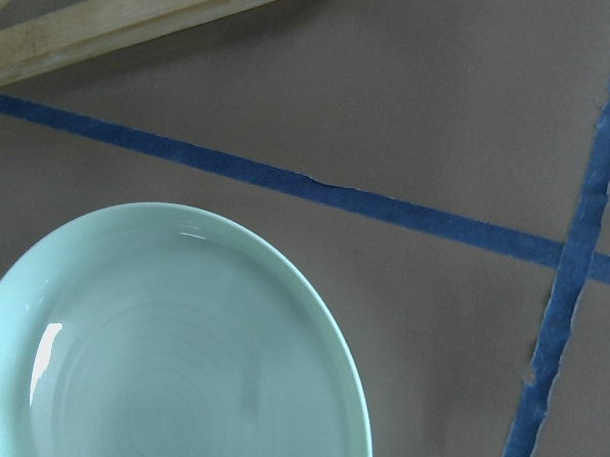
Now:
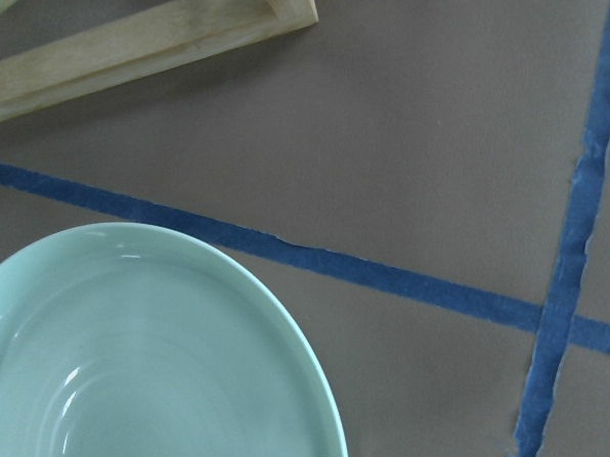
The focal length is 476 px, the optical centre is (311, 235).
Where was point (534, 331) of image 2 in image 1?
[554, 267]
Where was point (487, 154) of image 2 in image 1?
[515, 100]
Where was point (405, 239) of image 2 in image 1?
[433, 180]
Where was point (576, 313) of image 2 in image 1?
[596, 250]
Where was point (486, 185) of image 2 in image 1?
[513, 129]
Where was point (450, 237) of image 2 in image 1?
[476, 178]
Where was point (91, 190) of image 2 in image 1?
[137, 133]
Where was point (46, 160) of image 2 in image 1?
[96, 105]
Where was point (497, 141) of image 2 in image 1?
[525, 87]
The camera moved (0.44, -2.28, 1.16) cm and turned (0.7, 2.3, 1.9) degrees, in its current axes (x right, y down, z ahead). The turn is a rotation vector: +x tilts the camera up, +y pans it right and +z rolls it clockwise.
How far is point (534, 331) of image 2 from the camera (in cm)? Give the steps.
Match in image 1: (554, 267)
Lens distortion: small
With the camera's turn undone = (554, 267) rotated by (-0.7, -2.3, -1.9) degrees = (532, 265)
Disparity in y = 265 - 331 = -66 px
Pixels from centre = 265 - 235 = 30 px
Depth = (focal length · move down - pixels from centre · move ahead) / disparity = (476 · (-2.28) - 30 · 1.16) / (-66) = (-1085.28 - 34.8) / (-66) = -1120.08 / (-66) = 17.0 cm
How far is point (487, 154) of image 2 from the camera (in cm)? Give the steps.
Match in image 1: (515, 100)
Lens distortion: small
With the camera's turn undone = (515, 100) rotated by (-0.7, -2.3, -1.9) degrees = (488, 102)
Disparity in y = 102 - 154 = -52 px
Pixels from centre = 102 - 235 = -133 px
Depth = (focal length · move down - pixels from centre · move ahead) / disparity = (476 · (-2.28) - (-133) · 1.16) / (-52) = (-1085.28 - (-154.28)) / (-52) = -931 / (-52) = 17.9 cm
